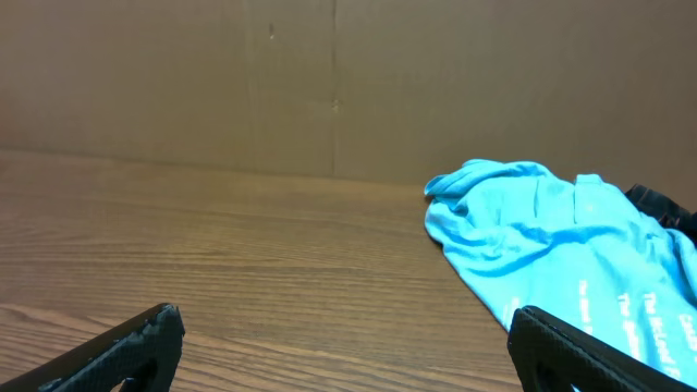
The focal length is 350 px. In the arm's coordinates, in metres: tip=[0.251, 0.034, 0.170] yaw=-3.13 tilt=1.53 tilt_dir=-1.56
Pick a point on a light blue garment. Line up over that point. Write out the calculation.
Light blue garment: pixel (552, 246)
Spot straight below the gripper: below the picture
Gap right in the picture ≈ 0.230 m
Gap up in the picture ≈ 0.251 m
Picture right, in the arm's axes = (cos(yaw), sin(yaw)) = (cos(-3.13), sin(-3.13)) = (-1.000, -0.012)
Picture up, in the arm's axes = (-sin(yaw), cos(yaw)) = (0.012, -1.000)
Move = gap right × picture right + gap up × picture up = 0.230 × (-1.000, -0.012) + 0.251 × (0.012, -1.000) = (-0.227, -0.254) m
Target = tip + move = (0.251, 0.034) + (-0.227, -0.254) = (0.024, -0.220) m
Distance to move = √((-0.227)² + (-0.254)²) = 0.341 m
Already lined up (within 0.02 m)? 0.341 ≥ 0.02, so no
